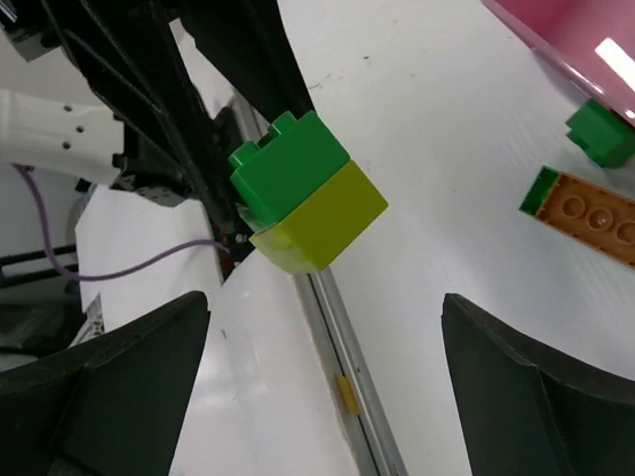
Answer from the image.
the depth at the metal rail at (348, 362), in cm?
40.0 cm
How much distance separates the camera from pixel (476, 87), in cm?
33.4 cm
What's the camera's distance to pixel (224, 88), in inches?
23.4 in
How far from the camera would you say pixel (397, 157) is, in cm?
38.3 cm
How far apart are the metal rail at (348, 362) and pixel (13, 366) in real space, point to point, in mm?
2136 mm
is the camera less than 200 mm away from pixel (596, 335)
no
